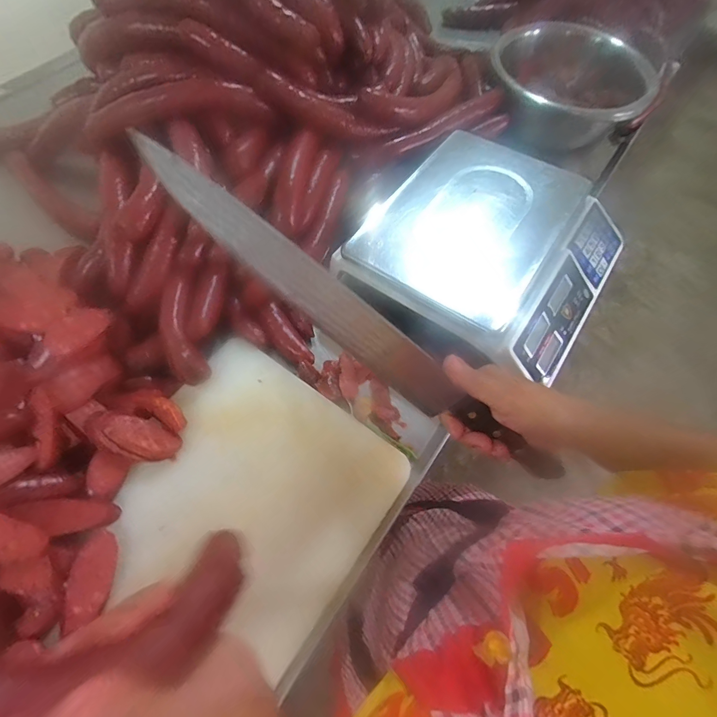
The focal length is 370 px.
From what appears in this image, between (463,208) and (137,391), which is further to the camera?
(463,208)

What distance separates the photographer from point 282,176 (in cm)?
47.0

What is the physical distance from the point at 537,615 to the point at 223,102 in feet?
1.97

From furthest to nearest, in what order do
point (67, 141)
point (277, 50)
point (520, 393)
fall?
point (67, 141), point (277, 50), point (520, 393)

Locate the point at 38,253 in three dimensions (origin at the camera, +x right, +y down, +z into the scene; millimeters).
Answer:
(-495, -163, 570)

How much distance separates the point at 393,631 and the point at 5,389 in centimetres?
46.8

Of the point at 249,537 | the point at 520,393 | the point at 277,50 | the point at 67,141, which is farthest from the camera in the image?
the point at 67,141

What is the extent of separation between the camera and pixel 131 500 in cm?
41.6

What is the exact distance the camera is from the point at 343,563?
0.41 metres

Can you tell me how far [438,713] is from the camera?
0.595ft

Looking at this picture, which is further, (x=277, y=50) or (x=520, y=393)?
(x=277, y=50)

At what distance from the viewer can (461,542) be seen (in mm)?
352

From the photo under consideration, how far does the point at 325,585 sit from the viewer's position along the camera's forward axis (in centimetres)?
39.4

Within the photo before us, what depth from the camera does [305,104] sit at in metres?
0.51

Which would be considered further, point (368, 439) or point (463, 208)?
point (463, 208)

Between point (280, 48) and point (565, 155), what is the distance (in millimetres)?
573

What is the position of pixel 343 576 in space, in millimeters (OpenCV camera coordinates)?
(-17, 236, 399)

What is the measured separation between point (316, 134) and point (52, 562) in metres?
0.60

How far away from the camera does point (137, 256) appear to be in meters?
0.47

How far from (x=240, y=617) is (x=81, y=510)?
0.656ft

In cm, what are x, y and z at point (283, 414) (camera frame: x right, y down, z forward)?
(-9.4, 7.0, 46.5)

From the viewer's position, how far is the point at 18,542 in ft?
1.14

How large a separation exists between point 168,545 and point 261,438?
0.481 feet
